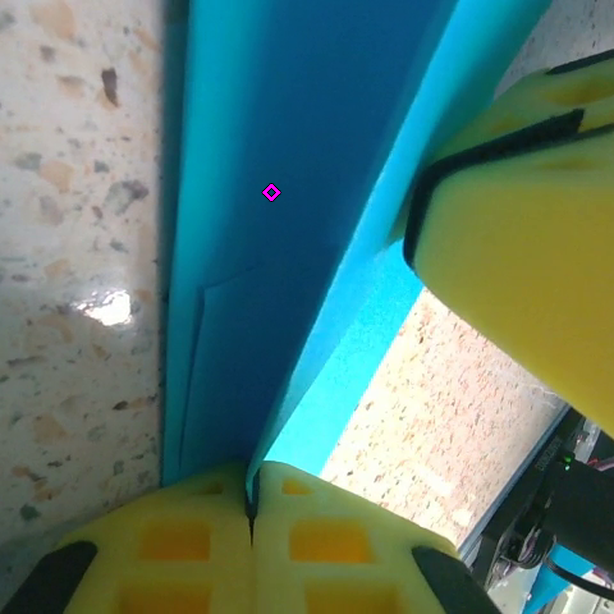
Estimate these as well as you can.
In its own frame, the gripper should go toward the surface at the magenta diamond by 0.2 cm to the right and 5.6 cm up.
